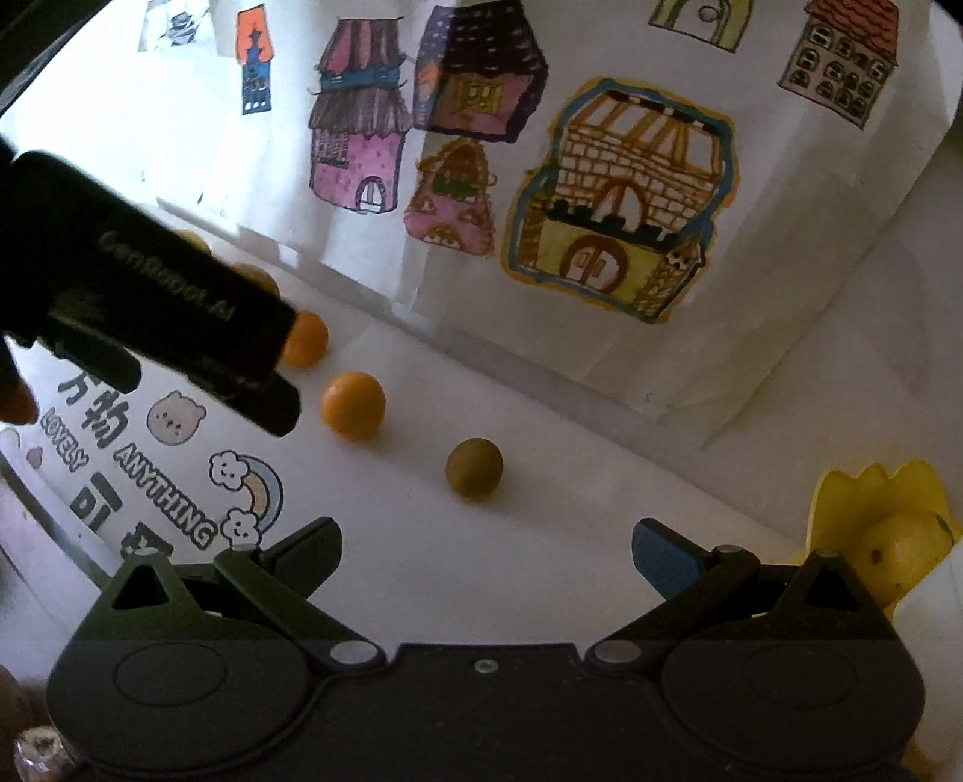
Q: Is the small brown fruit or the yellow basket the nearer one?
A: The yellow basket.
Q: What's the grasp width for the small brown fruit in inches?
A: 1.1 in.
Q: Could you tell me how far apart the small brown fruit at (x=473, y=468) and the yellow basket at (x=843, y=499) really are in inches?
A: 6.5 in.
